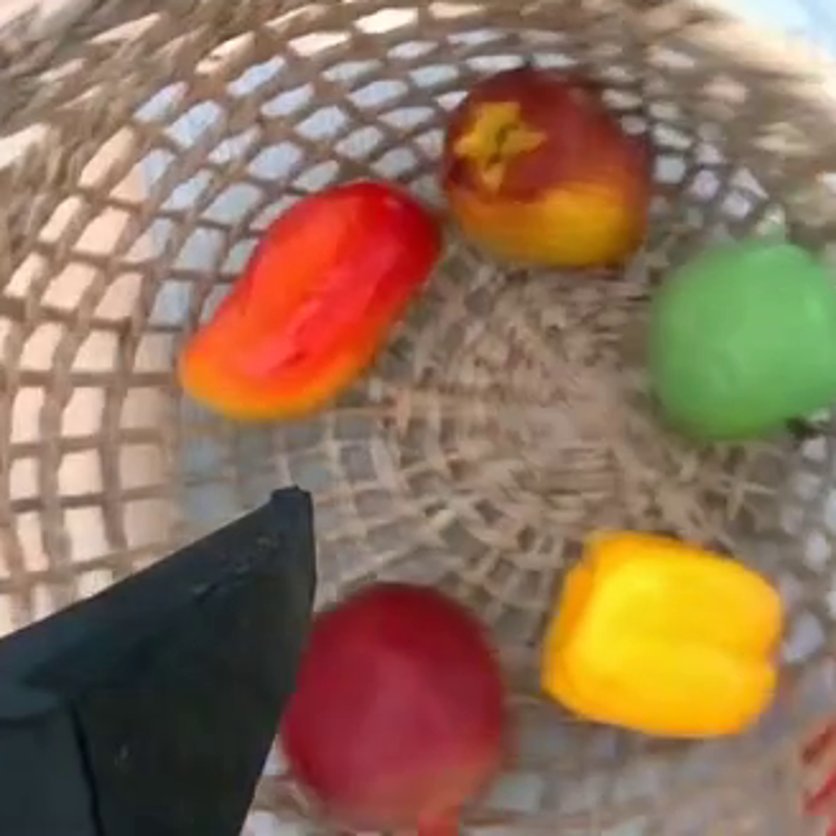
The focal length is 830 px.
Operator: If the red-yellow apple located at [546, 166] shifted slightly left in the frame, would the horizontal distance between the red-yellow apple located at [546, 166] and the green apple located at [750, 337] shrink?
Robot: no
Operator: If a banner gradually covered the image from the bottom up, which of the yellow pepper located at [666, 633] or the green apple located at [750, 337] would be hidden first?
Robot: the yellow pepper
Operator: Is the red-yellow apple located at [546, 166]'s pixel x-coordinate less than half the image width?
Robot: no
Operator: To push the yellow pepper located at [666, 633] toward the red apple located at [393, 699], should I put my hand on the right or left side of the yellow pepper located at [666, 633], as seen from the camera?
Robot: right
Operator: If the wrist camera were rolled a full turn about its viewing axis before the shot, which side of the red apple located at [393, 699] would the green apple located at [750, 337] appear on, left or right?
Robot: right
